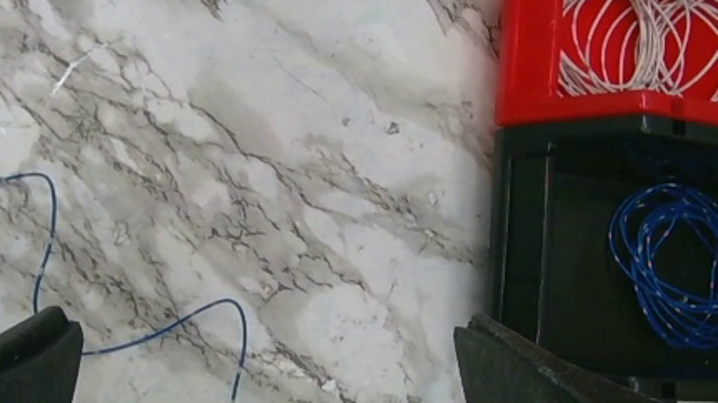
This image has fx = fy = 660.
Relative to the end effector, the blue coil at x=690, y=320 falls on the right.
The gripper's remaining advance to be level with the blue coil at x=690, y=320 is 11.2cm.
